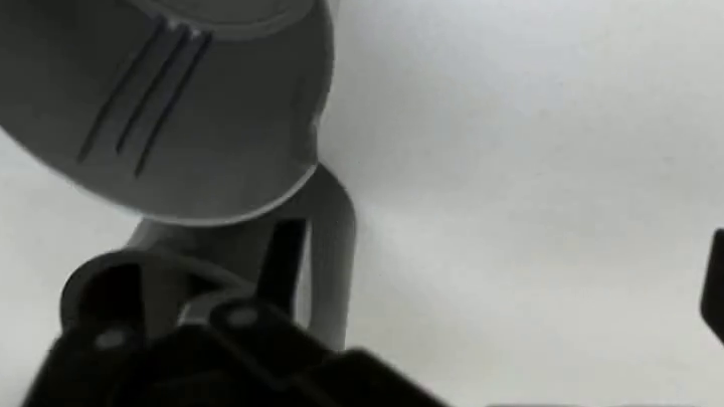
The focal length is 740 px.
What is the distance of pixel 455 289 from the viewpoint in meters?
0.537

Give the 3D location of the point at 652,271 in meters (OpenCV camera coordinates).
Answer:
(0.200, 0.047, 0.507)

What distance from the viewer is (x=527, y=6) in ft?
1.305

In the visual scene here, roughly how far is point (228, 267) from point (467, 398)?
33.5 cm

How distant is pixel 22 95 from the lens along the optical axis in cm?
32.4

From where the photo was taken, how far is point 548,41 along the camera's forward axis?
16.11 inches

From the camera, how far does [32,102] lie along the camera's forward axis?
32.6 cm

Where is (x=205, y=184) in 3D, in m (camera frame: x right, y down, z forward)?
(-0.067, -0.008, 0.317)

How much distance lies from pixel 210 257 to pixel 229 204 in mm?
54

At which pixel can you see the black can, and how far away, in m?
(331, 235), 0.439 m

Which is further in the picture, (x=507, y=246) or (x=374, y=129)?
(x=507, y=246)

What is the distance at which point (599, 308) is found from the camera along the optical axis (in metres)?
0.534

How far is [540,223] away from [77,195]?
0.318 m

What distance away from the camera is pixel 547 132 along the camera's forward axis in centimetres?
44.7

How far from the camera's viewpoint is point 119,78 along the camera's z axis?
36.2cm

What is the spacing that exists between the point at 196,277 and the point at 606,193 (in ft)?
0.861

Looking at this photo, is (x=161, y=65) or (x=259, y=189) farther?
(x=161, y=65)

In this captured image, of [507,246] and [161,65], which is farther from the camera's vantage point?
[507,246]
